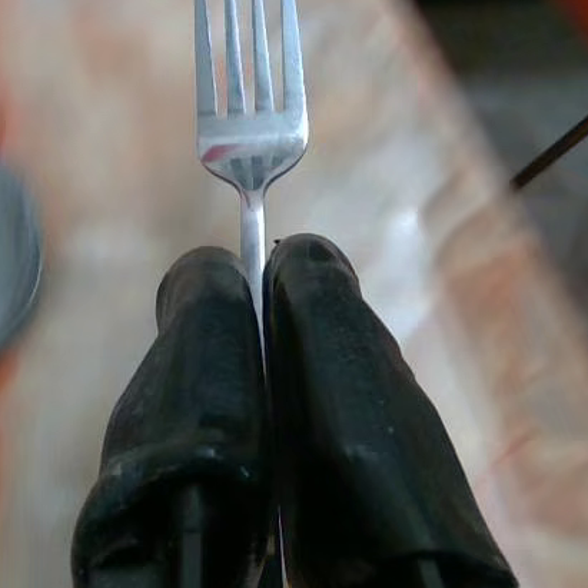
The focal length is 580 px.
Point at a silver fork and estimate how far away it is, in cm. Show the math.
Location: (245, 148)
Endpoints: (198, 150), (305, 147)
Size in pixels = sqrt((305 - 198)^2 + (150 - 147)^2) = 107 px
Actual size ≈ 2.3 cm
Depth = focal length * actual size / size in pixels = 580 * 2.3 / 107 = 12.5 cm
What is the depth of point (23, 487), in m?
0.117
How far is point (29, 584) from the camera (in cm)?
10.8
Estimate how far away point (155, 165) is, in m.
0.166
